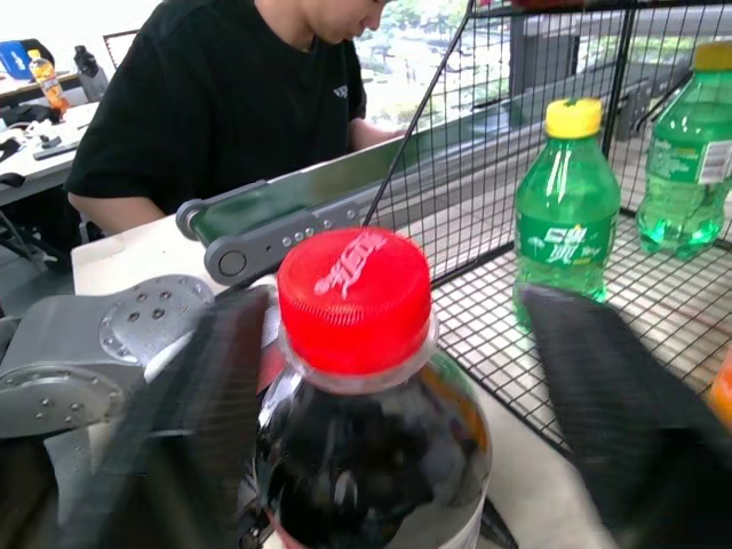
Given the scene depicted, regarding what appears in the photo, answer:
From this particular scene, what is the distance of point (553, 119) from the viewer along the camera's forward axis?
255 mm

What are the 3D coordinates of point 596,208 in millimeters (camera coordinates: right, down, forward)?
(137, -37, 260)

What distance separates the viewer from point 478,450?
123 mm

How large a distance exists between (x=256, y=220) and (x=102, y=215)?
0.367 meters

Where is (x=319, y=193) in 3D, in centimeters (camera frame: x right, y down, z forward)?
(-4.0, -8.0, 45.8)

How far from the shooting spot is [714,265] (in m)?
0.356

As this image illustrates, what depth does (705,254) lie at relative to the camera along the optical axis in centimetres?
37.2

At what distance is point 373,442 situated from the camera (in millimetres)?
101

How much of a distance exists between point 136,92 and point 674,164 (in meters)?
0.648

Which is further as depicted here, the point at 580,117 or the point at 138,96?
the point at 138,96

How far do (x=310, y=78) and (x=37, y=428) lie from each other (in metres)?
0.683

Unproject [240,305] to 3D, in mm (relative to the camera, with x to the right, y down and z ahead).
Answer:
(-24, 7, 90)

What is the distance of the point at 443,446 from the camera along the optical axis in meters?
0.110

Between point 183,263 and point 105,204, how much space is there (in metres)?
0.248

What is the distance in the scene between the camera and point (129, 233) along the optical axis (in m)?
0.602

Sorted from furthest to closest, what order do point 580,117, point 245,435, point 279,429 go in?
1. point 580,117
2. point 279,429
3. point 245,435

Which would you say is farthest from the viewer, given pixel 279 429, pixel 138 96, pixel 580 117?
pixel 138 96

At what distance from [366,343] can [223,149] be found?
713 millimetres

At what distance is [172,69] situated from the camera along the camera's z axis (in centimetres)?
63.6

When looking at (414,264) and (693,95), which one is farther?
(693,95)

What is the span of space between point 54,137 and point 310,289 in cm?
135.6

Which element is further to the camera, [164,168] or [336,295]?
[164,168]

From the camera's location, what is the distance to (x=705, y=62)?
0.998 ft
